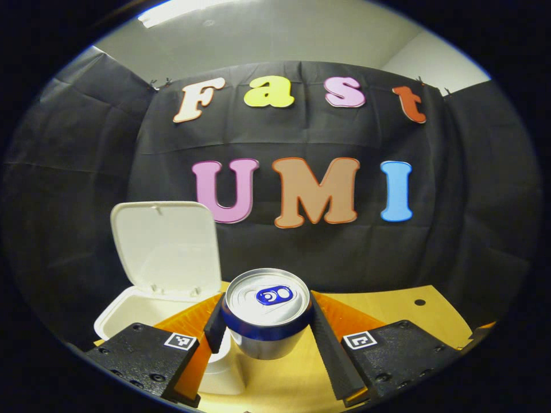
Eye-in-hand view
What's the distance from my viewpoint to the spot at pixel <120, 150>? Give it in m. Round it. 0.61 m from the camera.
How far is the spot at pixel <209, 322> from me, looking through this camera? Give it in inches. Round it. Approximately 3 in.
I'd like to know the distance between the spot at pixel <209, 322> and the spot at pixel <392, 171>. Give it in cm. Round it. The distance is about 78 cm.
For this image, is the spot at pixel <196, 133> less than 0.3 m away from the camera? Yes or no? No.
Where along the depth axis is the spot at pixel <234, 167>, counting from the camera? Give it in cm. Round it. 70 cm from the camera.
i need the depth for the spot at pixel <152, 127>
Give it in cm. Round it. Somewhere near 75 cm.
